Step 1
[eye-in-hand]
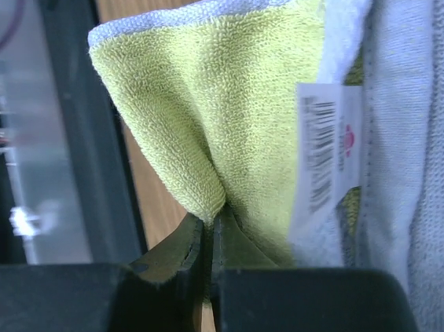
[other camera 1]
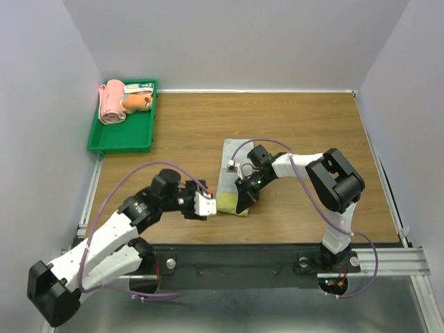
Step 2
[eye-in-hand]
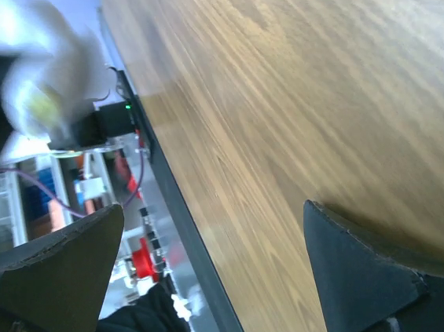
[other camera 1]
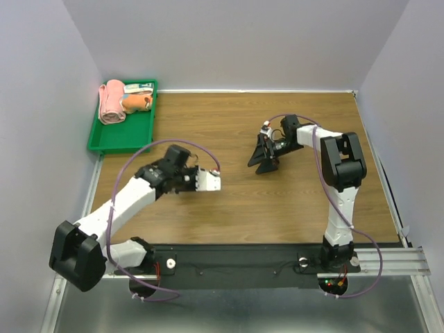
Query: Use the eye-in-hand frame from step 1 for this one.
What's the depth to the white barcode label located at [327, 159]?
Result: 8cm
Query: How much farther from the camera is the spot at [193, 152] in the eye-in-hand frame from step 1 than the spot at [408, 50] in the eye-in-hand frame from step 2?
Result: 4cm
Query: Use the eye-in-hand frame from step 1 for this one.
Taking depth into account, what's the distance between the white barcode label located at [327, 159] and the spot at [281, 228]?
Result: 5cm
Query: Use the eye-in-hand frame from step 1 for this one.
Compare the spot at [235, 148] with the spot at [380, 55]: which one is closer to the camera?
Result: the spot at [380, 55]
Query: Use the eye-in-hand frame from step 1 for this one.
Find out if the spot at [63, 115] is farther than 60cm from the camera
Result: nope
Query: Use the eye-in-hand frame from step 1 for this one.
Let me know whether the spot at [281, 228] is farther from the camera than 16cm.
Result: nope
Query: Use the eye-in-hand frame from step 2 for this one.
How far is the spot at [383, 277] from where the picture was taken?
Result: 8cm
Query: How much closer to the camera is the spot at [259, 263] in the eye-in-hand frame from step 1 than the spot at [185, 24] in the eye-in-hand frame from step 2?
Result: 16cm
